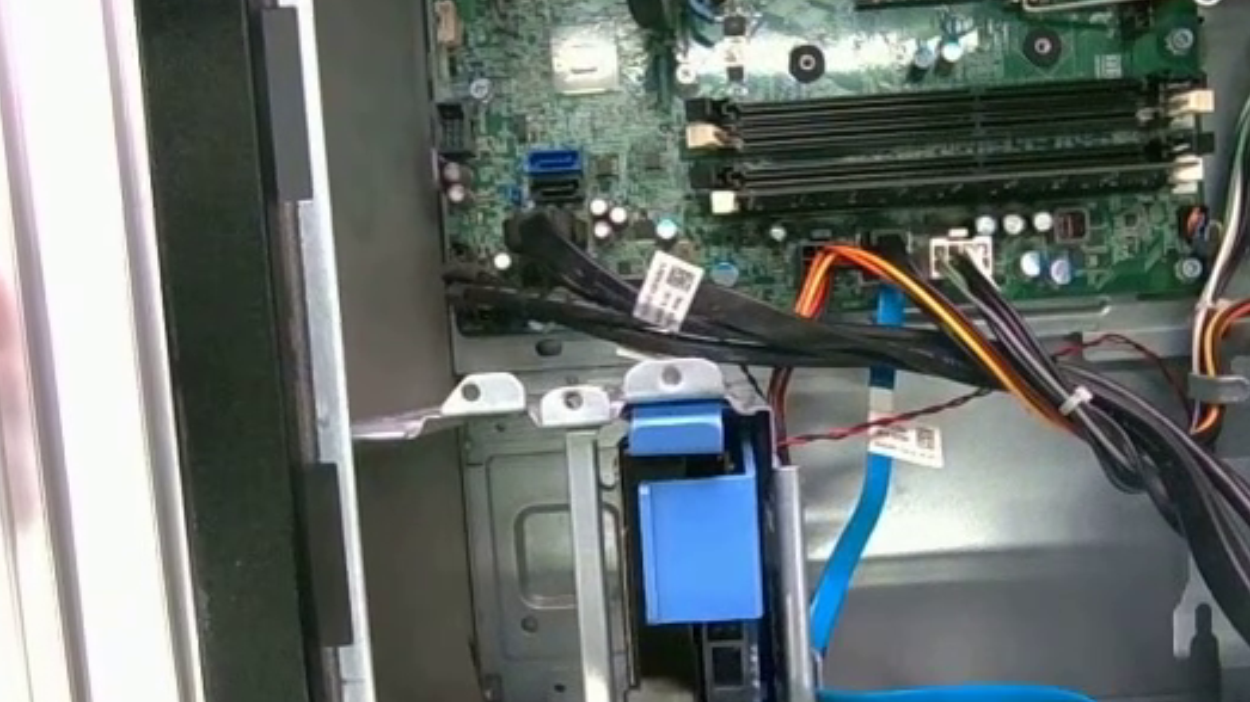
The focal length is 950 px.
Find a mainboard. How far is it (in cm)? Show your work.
Pixel: (739, 46)
Endpoints: (433, 64), (1198, 64)
Size in pixels = 1198 − 433 = 765 px
Real size ≈ 24.5 cm
Distance = focal length × real size ÷ size in pixels = 950 × 24.5 ÷ 765 = 30.4 cm
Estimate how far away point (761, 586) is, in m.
0.17
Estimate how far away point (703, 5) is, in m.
0.30
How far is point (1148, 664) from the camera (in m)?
0.33
